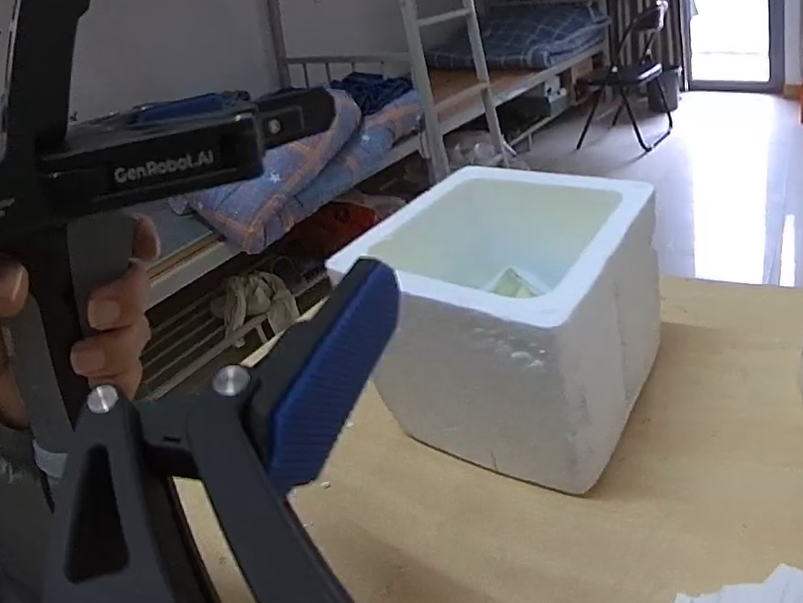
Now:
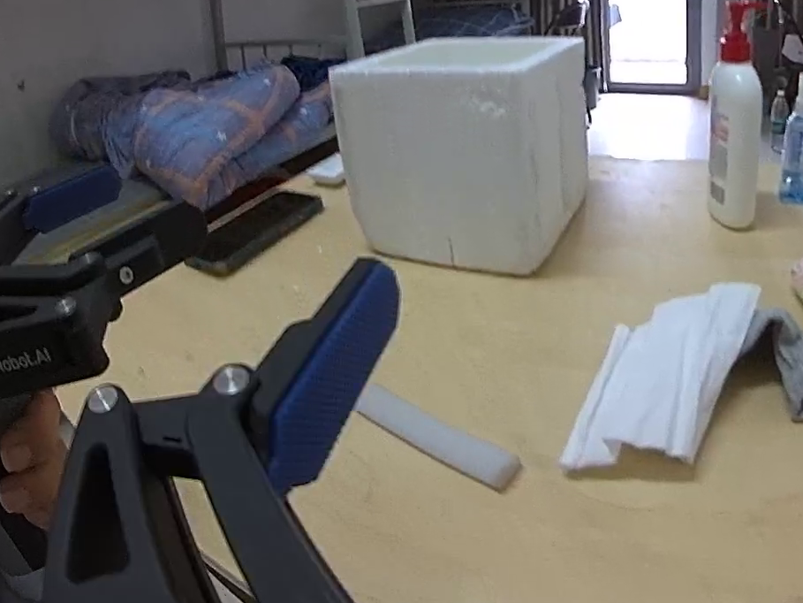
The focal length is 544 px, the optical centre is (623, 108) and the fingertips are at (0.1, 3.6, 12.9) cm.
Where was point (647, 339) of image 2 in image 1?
out of view
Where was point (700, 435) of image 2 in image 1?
out of view
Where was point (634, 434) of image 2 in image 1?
out of view
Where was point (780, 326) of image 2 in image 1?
out of view
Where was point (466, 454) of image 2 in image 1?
out of view
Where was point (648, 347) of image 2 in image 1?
out of view
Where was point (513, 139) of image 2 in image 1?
[554, 386]
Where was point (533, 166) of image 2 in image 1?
[581, 408]
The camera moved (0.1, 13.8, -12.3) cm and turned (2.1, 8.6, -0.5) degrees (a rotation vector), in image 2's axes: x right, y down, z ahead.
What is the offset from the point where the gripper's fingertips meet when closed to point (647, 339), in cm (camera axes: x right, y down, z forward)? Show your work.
Match in image 1: out of view, so can't triangulate
Depth by eye: about 28.5 cm
Right of the camera: about 1.3 cm
Down from the camera: about 12.9 cm
From the fingertips = (right, down, depth) - fingertips = (1.3, 12.9, 28.5) - (0.1, 3.6, 12.9) = (1.2, 9.3, 15.6) cm
Between the fingers? no
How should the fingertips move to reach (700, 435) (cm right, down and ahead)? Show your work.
Match in image 1: out of view, so can't triangulate
Depth by eye: about 23.4 cm
Right of the camera: about 3.8 cm
Down from the camera: about 16.3 cm
From the fingertips = (right, down, depth) - fingertips = (3.8, 16.3, 23.4) - (0.1, 3.6, 12.9) = (3.7, 12.7, 10.5) cm
Between the fingers? no
